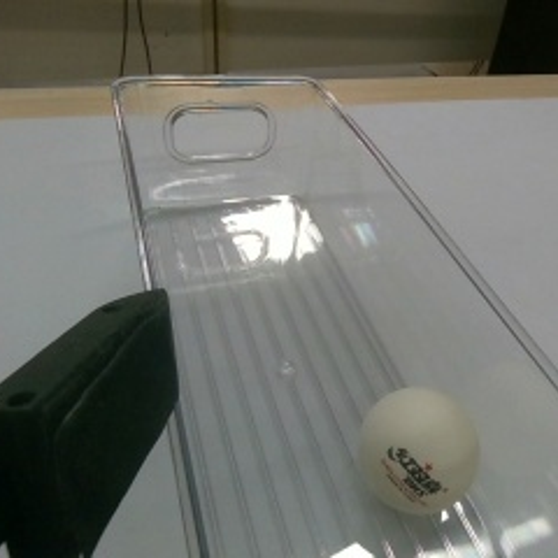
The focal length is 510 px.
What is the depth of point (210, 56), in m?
1.409
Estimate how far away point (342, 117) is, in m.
0.236
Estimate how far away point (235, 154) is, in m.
0.277
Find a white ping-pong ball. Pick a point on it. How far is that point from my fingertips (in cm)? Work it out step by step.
Where the fingertips would meet: pixel (392, 312), depth: about 11.4 cm
White ping-pong ball: pixel (419, 449), depth: about 15.4 cm
Forward = object depth - fingertip depth = 15.4 - 11.4 = 4.0 cm
Right of the fingertips: about 1.2 cm
Down from the fingertips: about 4.5 cm
Total distance = sqrt(forward^2 + right^2 + down^2) = sqrt(4.0^2 + 1.2^2 + 4.5^2) = 6.1 cm
